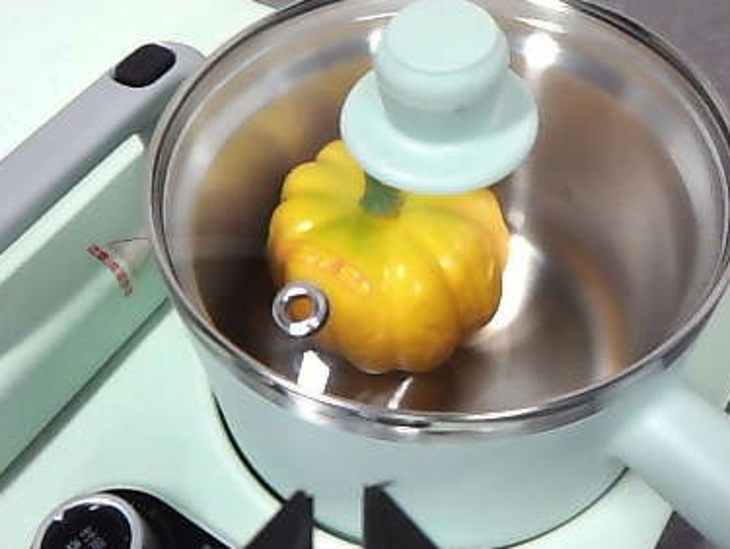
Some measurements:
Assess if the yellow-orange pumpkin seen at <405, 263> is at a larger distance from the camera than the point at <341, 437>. Yes
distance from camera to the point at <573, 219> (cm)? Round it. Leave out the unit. 29
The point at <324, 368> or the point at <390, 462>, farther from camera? point at <324, 368>
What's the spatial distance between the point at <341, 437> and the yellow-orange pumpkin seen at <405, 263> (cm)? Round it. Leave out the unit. 8
